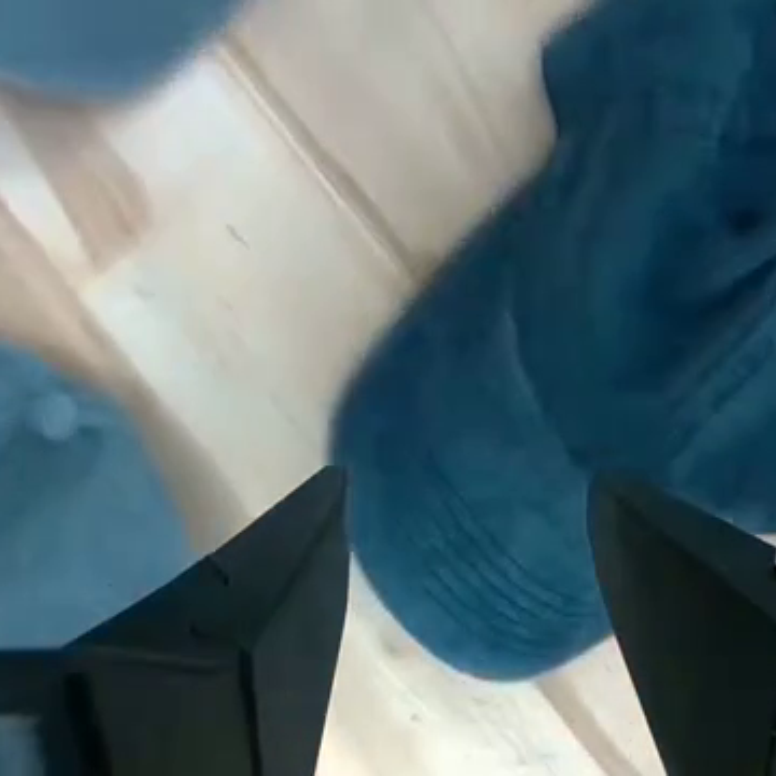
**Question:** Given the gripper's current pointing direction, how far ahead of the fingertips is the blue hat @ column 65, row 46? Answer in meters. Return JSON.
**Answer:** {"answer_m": 0.157}

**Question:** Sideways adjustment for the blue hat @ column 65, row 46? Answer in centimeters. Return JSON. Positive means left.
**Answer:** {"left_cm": 12.7}

